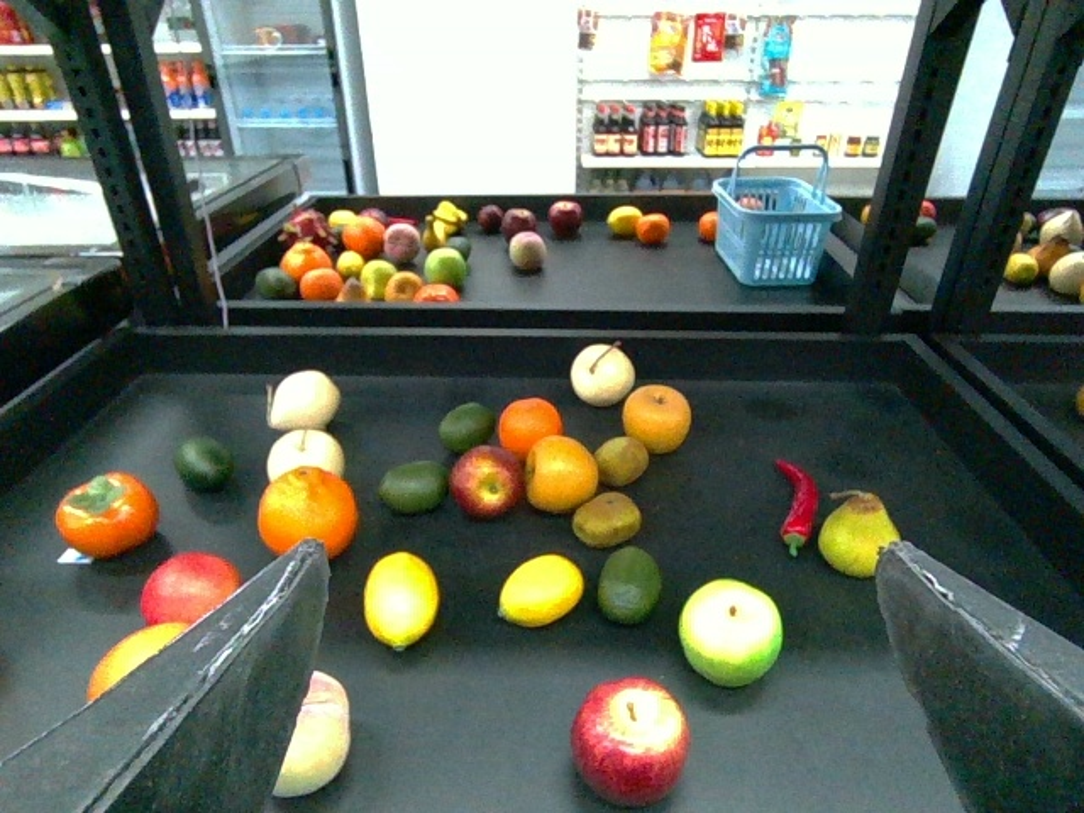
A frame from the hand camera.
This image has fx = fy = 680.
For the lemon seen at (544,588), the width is 8.0 centimeters.
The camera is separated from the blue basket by 134.9 centimeters.
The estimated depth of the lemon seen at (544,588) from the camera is 59.8 centimeters.
